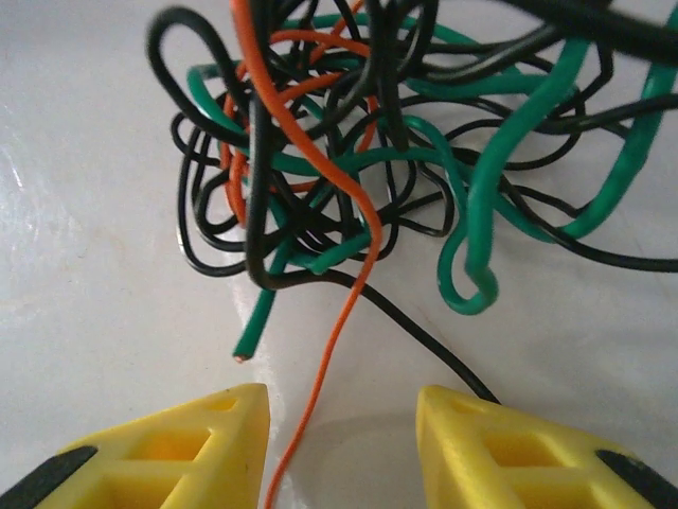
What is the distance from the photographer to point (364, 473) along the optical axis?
0.099 metres

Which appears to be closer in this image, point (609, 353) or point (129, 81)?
point (609, 353)

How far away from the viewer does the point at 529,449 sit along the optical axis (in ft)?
0.232

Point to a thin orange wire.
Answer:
(314, 401)

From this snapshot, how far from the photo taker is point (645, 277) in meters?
0.086

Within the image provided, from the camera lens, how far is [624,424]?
84mm

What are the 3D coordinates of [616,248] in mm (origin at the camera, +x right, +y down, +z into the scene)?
(60, -1, 88)

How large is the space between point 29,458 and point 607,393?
0.162 metres

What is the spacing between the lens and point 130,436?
0.221ft

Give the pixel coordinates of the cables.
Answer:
(371, 159)

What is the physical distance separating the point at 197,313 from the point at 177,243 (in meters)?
0.022

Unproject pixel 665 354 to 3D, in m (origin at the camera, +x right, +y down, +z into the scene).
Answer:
(0.067, 0.020, 0.084)

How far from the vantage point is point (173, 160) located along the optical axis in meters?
0.125

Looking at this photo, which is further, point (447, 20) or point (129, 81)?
point (129, 81)

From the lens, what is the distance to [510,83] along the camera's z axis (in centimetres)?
7.1

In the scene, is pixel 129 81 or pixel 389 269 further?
pixel 129 81

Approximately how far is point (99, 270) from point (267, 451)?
0.250 feet

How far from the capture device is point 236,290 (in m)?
0.114

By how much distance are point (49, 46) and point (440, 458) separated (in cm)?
18.0
